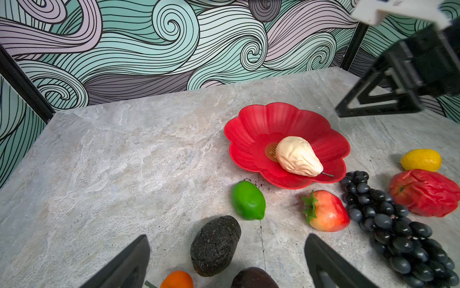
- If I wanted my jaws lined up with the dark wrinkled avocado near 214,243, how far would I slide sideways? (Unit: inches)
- Left: 0.5 inches.
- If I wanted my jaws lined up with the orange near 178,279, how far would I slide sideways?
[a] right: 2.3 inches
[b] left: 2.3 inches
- b
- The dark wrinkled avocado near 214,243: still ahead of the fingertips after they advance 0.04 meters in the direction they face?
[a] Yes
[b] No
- a
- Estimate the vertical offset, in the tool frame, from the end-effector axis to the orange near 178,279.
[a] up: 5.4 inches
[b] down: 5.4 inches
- b
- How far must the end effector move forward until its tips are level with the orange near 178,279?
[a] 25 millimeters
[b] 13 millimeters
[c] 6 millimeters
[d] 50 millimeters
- d
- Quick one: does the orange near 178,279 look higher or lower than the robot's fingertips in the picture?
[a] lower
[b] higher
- a
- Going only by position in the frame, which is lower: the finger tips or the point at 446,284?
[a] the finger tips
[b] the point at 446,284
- b
